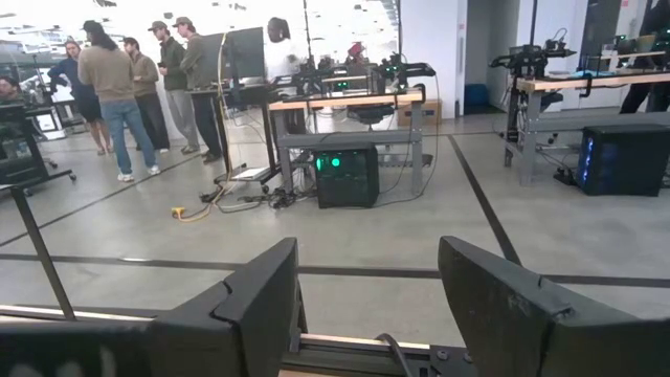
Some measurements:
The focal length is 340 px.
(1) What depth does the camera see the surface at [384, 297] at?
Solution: 1634 mm
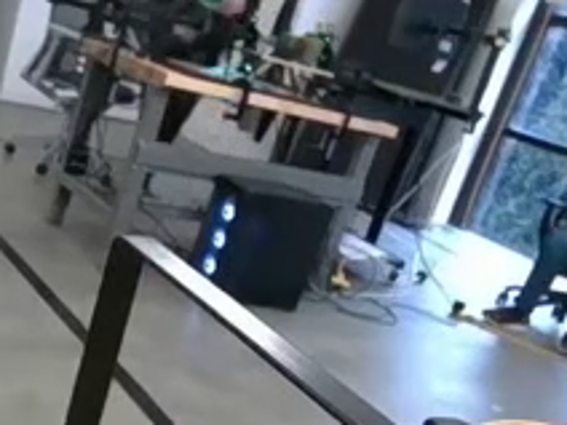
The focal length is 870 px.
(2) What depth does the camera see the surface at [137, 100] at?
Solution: 3578 mm
